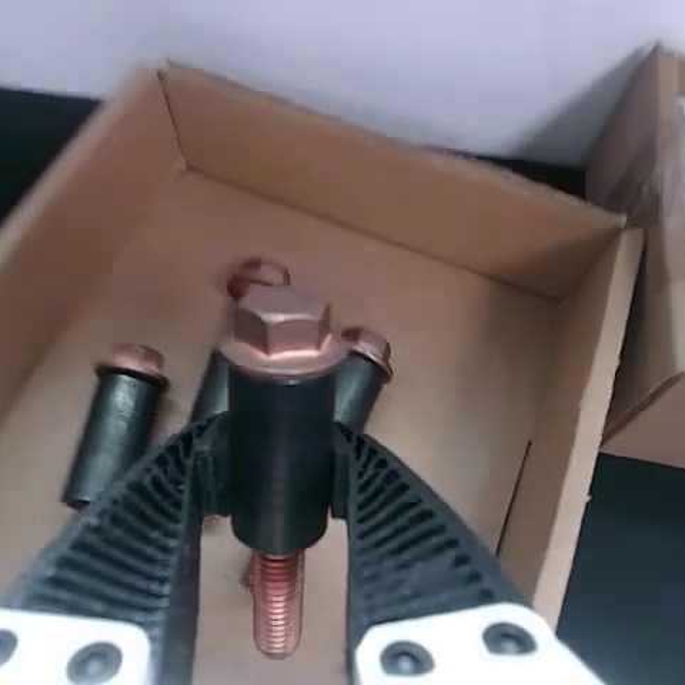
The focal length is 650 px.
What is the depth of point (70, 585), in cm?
8.6
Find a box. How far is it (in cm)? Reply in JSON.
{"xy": [681, 413], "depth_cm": 17.1}
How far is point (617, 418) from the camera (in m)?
0.18
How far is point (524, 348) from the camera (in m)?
0.21
